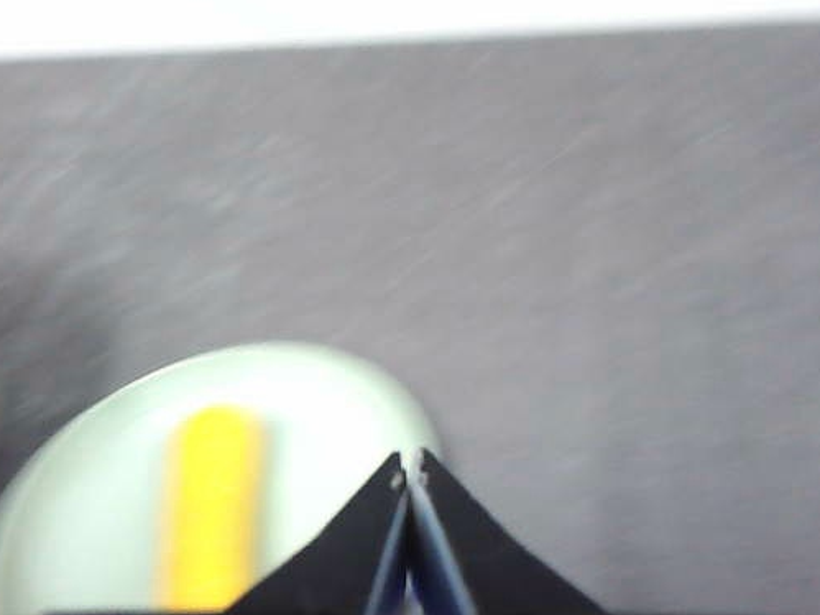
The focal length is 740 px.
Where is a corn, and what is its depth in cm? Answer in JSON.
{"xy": [212, 504], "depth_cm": 32.3}
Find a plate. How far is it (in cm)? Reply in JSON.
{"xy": [87, 495], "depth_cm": 36.8}
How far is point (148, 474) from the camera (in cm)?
37.9
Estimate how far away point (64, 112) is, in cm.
68.7
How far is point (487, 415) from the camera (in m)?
0.40
